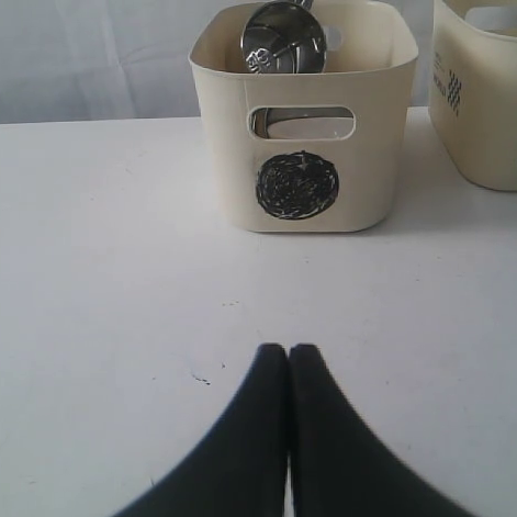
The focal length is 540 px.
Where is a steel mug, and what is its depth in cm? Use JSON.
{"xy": [283, 40], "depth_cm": 47.6}
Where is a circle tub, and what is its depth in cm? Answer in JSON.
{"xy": [304, 143], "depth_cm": 40.5}
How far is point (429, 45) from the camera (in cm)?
72.4
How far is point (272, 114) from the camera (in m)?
0.427
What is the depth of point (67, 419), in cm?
31.9
